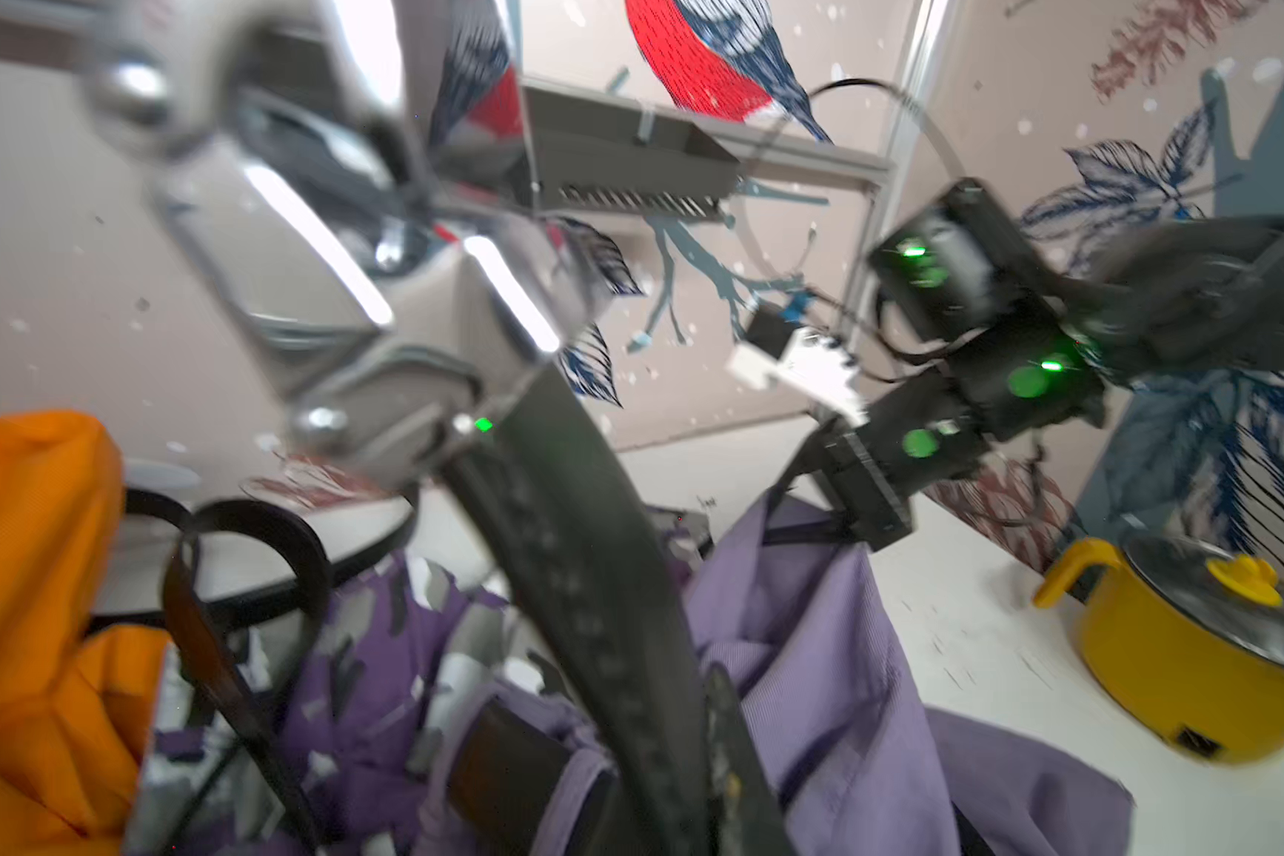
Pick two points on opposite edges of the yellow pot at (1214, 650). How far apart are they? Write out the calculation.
Actual size ≈ 17.3 cm
Edges: (1136, 717), (1263, 560)
Size in the image = √((1263 − 1136)² + (717 − 560)²) = 202 px
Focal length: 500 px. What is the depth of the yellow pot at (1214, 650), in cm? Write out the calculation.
Depth = focal length × actual size / size in the image = 500 × 17.3 / 202 = 42.8 cm
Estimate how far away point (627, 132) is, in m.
0.55
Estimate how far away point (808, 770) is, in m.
0.22
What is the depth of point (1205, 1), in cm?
48.8
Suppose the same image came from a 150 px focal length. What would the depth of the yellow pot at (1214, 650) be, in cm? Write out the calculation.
Depth = focal length × actual size / size in the image = 150 × 17.3 / 202 = 12.8 cm
